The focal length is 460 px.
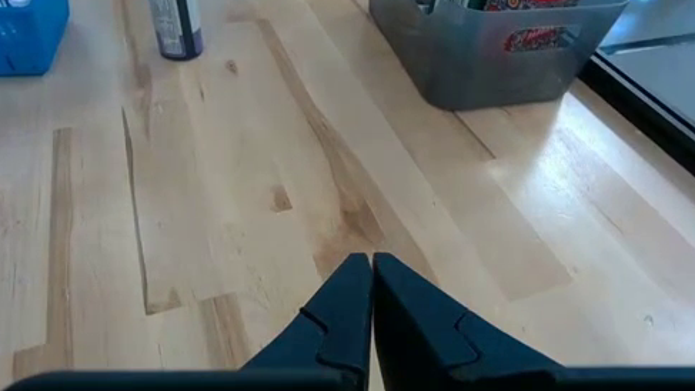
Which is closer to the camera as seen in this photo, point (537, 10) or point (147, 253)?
point (147, 253)

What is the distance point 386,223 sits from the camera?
273 mm

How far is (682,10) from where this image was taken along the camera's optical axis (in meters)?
2.525

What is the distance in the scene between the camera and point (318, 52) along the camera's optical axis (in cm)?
39.1

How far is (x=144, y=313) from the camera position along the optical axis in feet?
0.730

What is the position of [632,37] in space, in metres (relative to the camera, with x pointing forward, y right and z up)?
(2.274, 1.386, 0.766)

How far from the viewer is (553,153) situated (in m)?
0.329

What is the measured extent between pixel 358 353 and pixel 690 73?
2607mm

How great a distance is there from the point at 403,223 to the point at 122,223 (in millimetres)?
160

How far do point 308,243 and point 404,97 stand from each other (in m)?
0.156

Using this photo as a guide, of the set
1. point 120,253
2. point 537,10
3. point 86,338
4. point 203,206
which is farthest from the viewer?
point 537,10

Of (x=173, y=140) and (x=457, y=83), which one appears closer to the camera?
(x=173, y=140)

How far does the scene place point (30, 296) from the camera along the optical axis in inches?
8.77

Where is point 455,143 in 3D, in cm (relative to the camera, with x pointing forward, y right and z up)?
(32.8, 7.6, 3.6)

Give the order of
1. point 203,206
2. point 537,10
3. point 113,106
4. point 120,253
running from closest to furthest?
point 120,253 → point 203,206 → point 537,10 → point 113,106

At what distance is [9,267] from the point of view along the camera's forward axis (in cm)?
23.2

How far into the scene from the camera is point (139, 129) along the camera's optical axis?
1.013 feet

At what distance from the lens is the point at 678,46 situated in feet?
7.391

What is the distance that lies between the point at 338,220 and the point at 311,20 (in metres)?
0.235

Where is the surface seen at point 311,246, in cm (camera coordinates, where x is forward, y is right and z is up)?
(25.8, -2.0, -2.8)

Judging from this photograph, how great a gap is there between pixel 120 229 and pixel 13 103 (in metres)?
0.148

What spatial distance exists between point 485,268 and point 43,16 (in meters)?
0.342
